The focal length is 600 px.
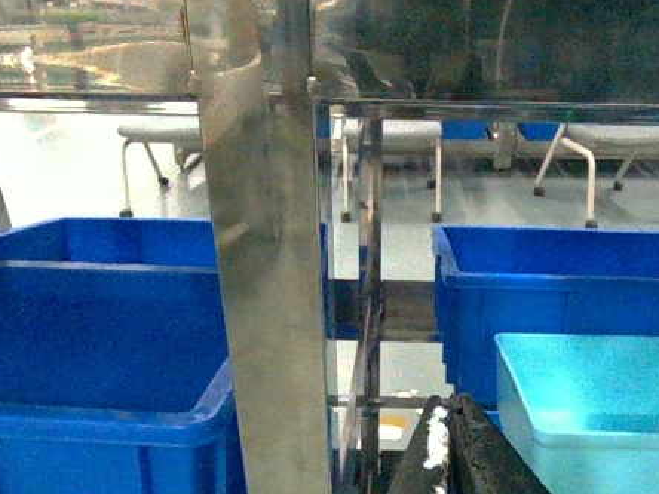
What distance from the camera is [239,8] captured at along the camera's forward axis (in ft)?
0.59

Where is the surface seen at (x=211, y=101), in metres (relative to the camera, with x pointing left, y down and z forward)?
(0.036, -0.044, 0.192)

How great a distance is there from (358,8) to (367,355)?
67.1cm

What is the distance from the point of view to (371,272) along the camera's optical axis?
3.148ft

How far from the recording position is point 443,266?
73.0 centimetres

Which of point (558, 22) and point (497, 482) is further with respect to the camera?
point (558, 22)

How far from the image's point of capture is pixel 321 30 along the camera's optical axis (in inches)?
7.05

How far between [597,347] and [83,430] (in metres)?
0.55

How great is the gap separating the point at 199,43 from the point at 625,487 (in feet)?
1.56

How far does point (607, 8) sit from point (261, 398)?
178 millimetres

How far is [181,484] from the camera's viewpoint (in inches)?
14.54

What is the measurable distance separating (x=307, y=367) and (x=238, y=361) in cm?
2.6

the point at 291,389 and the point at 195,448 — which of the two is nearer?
the point at 291,389

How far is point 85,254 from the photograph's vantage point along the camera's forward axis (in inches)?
42.26

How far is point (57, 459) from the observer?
1.225 feet

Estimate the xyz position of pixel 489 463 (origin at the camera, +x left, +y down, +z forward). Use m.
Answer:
(-0.021, 0.029, 0.076)

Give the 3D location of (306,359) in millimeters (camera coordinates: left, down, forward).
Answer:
(9, 42, 224)

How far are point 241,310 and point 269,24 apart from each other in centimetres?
9.7

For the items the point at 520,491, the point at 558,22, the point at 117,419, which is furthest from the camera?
the point at 117,419

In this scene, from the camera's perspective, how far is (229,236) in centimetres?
20.9

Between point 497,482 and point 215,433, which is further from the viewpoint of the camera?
point 215,433

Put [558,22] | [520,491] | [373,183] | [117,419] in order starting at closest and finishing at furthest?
[520,491] < [558,22] < [117,419] < [373,183]

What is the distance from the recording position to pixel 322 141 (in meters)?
0.22
